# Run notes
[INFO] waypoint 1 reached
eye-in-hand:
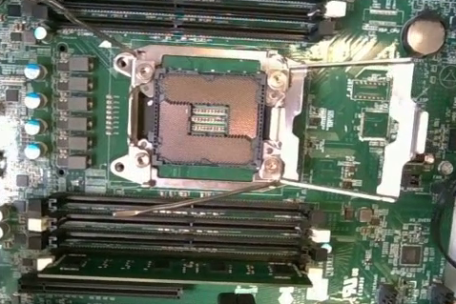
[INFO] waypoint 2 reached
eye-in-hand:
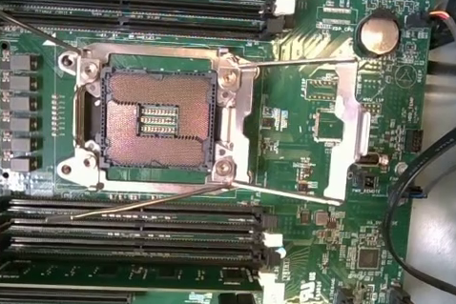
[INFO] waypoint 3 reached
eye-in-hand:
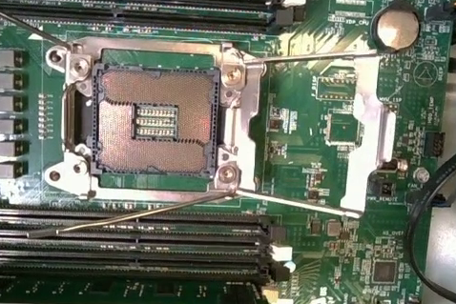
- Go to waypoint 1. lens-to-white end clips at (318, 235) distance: 20 cm
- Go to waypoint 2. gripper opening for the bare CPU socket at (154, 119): 6 cm
